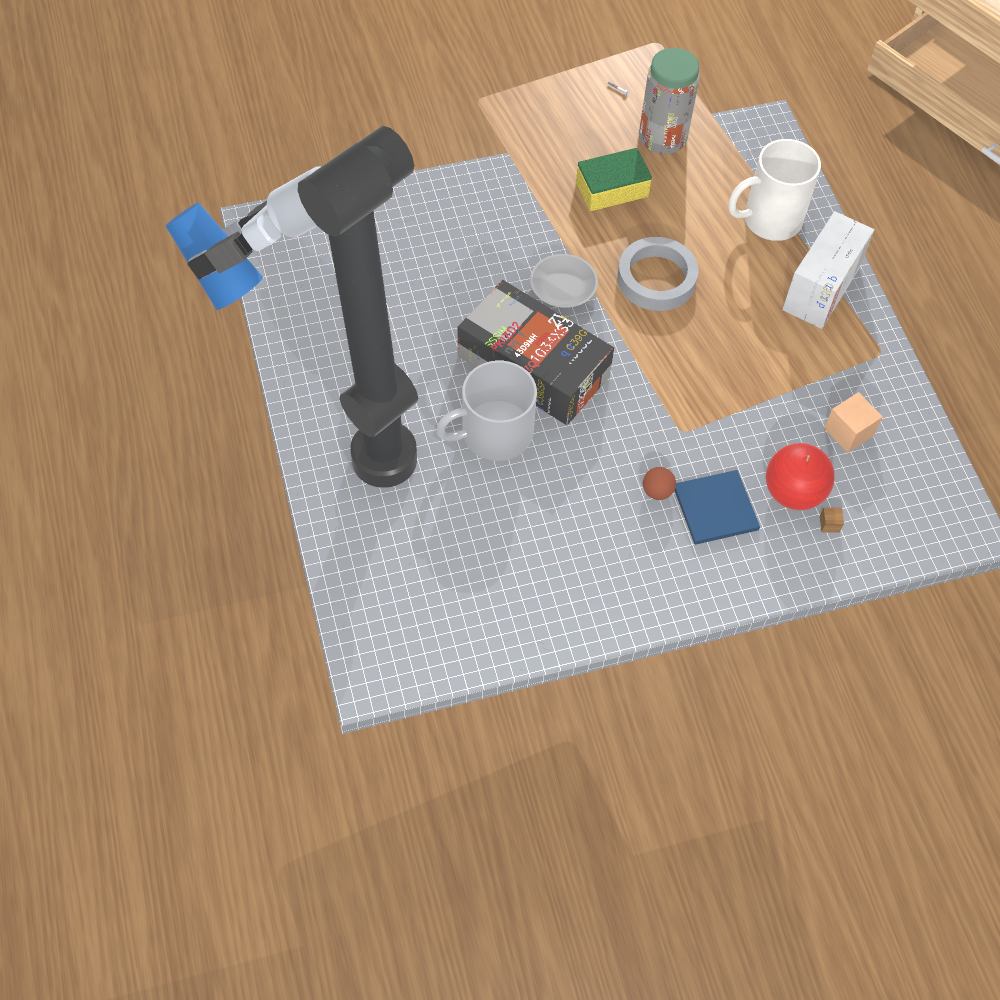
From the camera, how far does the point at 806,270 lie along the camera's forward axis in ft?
5.809

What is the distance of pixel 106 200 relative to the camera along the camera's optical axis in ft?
9.278

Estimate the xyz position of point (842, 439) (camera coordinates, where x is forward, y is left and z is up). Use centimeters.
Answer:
(172.7, -42.0, 7.4)

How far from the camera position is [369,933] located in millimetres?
2134

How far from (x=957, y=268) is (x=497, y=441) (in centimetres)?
149.7

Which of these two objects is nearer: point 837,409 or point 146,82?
point 837,409

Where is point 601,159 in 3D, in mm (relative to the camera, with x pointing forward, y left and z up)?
(1904, -137, 461)

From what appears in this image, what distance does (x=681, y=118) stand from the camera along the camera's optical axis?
6.249 feet

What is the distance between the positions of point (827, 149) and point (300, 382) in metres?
1.616

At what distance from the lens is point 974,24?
2.630 meters

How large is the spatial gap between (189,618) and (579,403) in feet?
3.139

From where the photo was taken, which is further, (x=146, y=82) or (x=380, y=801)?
(x=146, y=82)

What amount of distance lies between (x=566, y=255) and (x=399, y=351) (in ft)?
0.855

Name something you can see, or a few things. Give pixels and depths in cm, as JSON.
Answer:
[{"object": "block", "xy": [831, 520], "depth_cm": 166.0}, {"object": "jar", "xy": [669, 100], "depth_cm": 187.2}]

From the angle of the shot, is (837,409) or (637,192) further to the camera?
(637,192)

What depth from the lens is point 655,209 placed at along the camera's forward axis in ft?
6.288

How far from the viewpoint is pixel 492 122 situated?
78.26 inches

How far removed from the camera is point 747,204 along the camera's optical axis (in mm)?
1894
